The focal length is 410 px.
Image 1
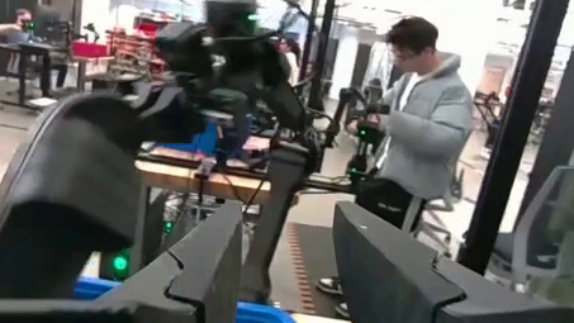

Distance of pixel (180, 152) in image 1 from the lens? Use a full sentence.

The estimated depth of pixel (180, 152) in image 1 from the camera is 1.96 metres.

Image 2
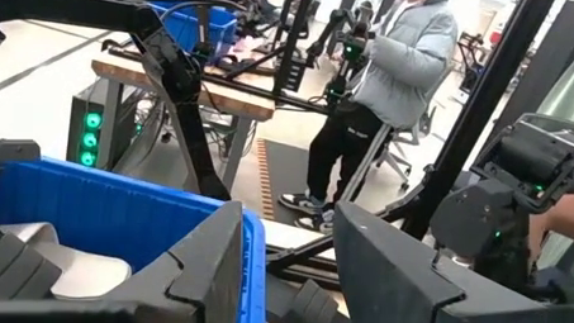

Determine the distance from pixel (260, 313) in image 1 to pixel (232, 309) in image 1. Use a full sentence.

Going straight from pixel (260, 313) in image 1 to pixel (232, 309) in image 1 covers 0.52 metres.

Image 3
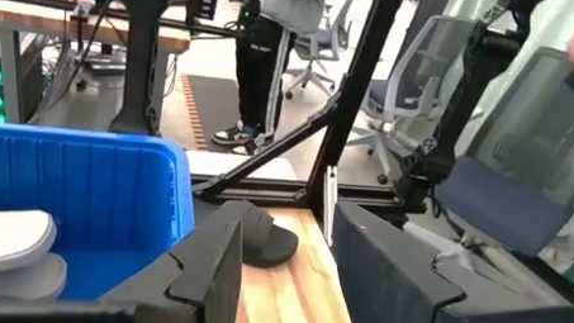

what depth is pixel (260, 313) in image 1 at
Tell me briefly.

Pixel (260, 313) in image 1 is at a depth of 0.57 metres.

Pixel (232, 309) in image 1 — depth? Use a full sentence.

The z-distance from the camera to pixel (232, 309) in image 1 is 0.09 metres.

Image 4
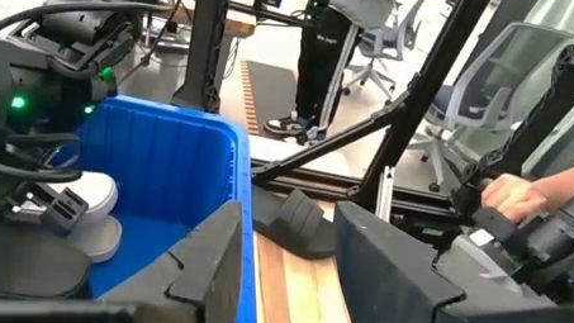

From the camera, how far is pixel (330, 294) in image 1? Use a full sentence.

The distance from the camera to pixel (330, 294) in image 1 is 2.60 metres.

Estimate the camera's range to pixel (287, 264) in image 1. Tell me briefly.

Pixel (287, 264) in image 1 sits 2.86 metres from the camera.

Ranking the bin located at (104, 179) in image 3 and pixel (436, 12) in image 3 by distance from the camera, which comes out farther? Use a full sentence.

Checking the bin located at (104, 179) in image 3 against pixel (436, 12) in image 3, the farther from the camera turns out to be pixel (436, 12) in image 3.

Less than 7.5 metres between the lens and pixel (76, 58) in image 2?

Yes

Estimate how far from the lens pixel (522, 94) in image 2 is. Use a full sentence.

The range from the camera to pixel (522, 94) in image 2 is 3.14 metres.

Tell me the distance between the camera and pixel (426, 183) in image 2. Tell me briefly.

Pixel (426, 183) in image 2 sits 0.73 metres from the camera.

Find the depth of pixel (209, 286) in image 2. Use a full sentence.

From where the picture was taken, pixel (209, 286) in image 2 is about 0.06 metres away.

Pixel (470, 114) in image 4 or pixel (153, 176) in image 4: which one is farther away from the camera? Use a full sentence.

Between pixel (470, 114) in image 4 and pixel (153, 176) in image 4, the one lying at greater depth is pixel (470, 114) in image 4.

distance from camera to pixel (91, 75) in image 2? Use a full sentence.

From where the picture was taken, pixel (91, 75) in image 2 is about 3.44 metres away.

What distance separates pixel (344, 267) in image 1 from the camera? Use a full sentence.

Pixel (344, 267) in image 1 appears at a camera distance of 0.10 metres.

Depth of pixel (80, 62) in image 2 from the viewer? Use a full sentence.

In camera coordinates, pixel (80, 62) in image 2 has a depth of 3.62 metres.

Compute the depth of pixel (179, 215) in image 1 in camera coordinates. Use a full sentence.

The image puts pixel (179, 215) in image 1 at a depth of 2.67 metres.

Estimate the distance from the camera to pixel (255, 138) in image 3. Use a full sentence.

Pixel (255, 138) in image 3 has a depth from the camera of 2.56 metres.

